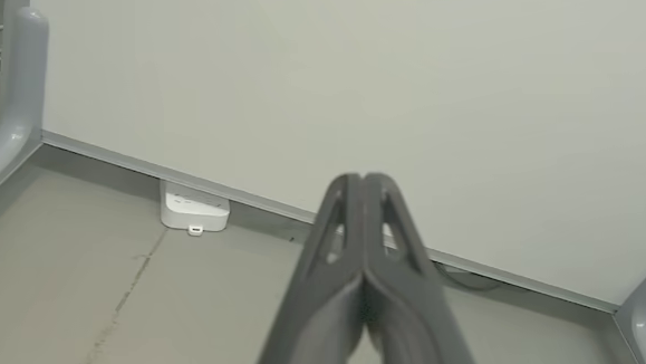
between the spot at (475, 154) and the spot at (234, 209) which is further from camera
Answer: The spot at (234, 209)
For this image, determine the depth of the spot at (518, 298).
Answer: ~91.5cm
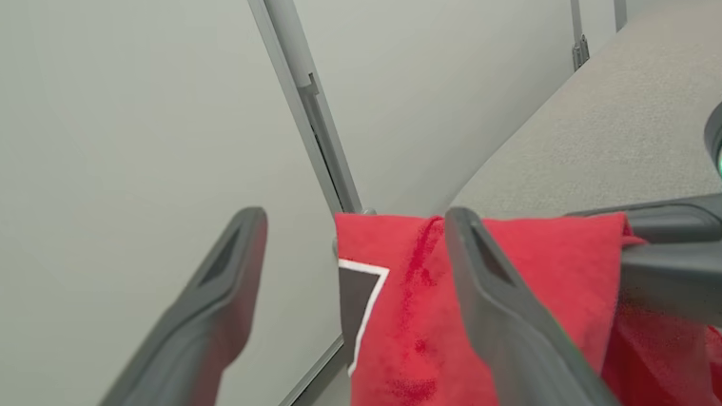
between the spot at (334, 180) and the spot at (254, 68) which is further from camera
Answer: The spot at (334, 180)
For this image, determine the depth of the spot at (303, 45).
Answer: ~69.2cm
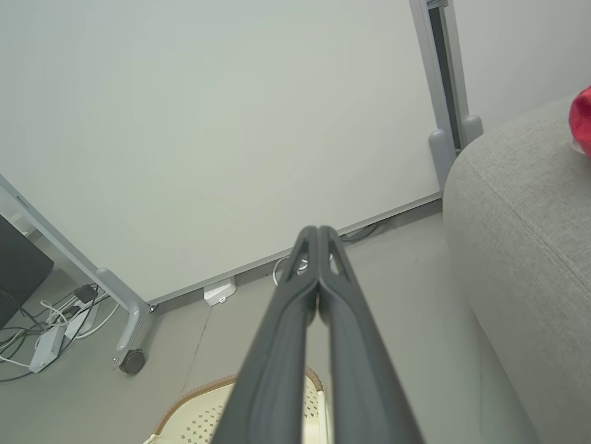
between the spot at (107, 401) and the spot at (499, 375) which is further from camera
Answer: The spot at (107, 401)
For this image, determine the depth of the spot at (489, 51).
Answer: ~55.1cm
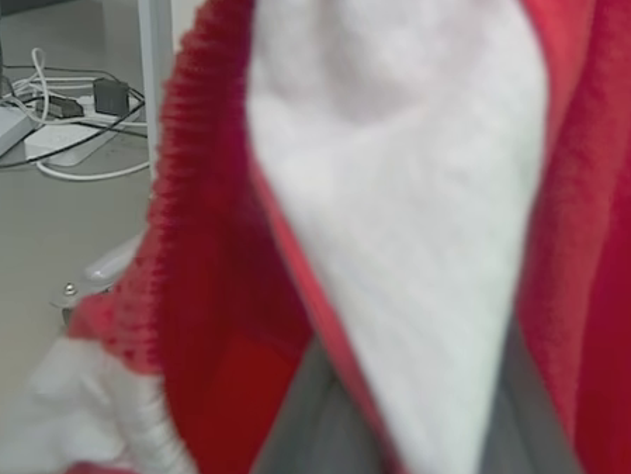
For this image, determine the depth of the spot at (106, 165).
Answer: ~122.1cm
